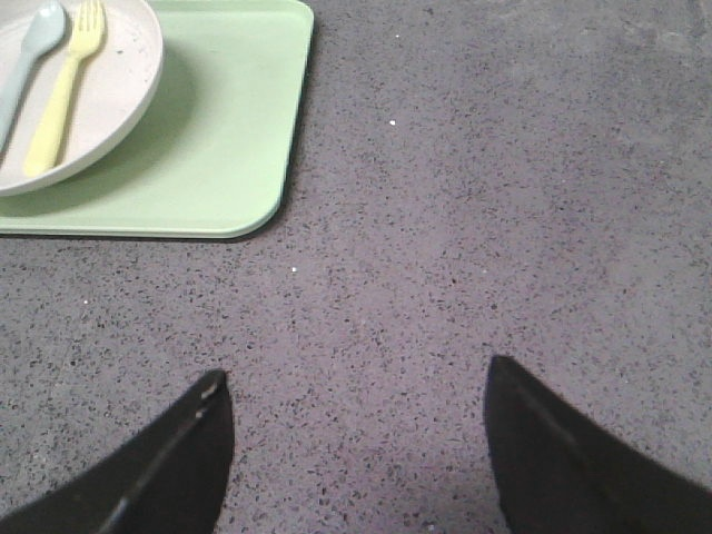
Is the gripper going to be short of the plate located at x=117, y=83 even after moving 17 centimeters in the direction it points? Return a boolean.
True

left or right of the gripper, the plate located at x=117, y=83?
Left

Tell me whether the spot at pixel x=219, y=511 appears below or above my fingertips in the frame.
Below

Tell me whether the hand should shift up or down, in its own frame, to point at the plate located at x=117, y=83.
Up

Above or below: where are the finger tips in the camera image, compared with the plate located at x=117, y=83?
Below

